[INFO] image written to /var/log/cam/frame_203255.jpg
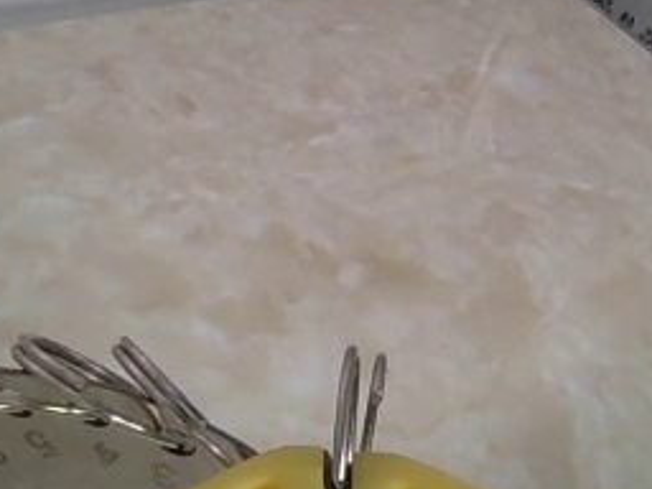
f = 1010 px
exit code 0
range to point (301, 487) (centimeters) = 9
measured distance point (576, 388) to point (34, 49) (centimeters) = 31
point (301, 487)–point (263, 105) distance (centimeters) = 46
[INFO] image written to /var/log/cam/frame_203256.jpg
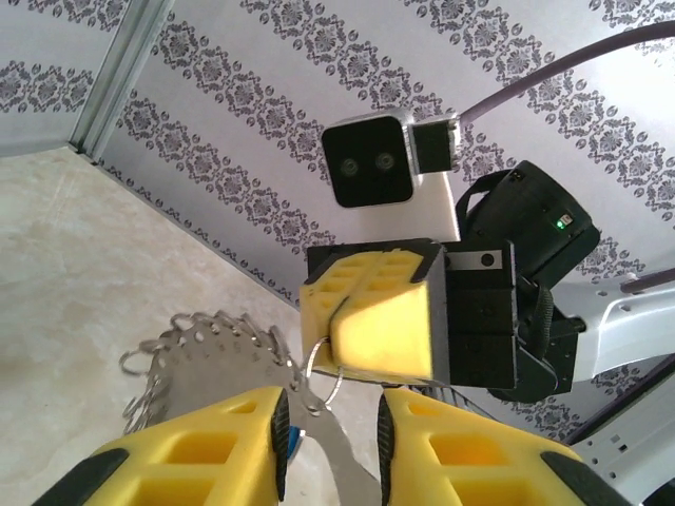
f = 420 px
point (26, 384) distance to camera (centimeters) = 32
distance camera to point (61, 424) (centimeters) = 31
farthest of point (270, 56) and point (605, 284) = point (270, 56)
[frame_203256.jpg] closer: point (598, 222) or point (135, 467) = point (135, 467)
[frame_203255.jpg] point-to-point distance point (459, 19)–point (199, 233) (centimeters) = 30
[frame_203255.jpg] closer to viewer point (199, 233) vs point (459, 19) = point (199, 233)
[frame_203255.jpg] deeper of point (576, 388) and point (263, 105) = point (263, 105)
